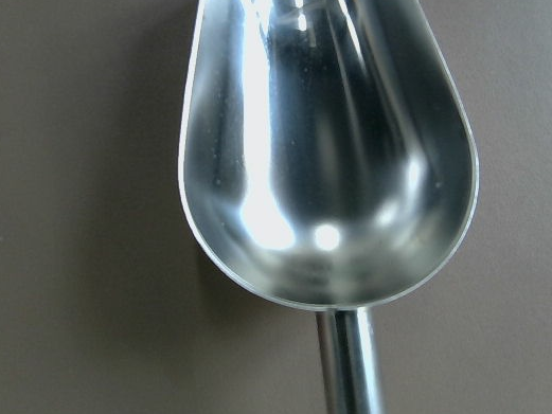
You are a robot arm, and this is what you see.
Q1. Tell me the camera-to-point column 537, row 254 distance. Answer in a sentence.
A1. From the viewpoint of this photo, point column 537, row 254 is 7.8 inches away.

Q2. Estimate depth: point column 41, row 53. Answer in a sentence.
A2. The range from the camera to point column 41, row 53 is 7.8 inches.

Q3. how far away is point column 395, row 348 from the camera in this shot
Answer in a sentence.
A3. The distance between the lens and point column 395, row 348 is 7.8 inches.

